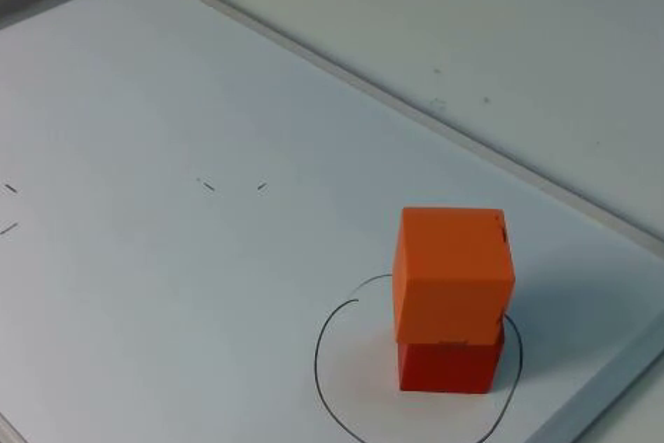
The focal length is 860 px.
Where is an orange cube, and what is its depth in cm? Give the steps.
Position in the image: (451, 272)
Edge pixels: (451, 340), (454, 209)
Size in pixels = √((454 - 451)² + (340 - 209)²) = 131 px
Actual size ≈ 6.6 cm
Distance = focal length × actual size / size in pixels = 860 × 6.6 / 131 = 43.3 cm
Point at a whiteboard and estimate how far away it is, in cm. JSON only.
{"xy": [128, 202], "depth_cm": 58.2}
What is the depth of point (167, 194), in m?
0.588
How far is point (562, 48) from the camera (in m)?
0.724
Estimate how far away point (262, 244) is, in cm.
55.6
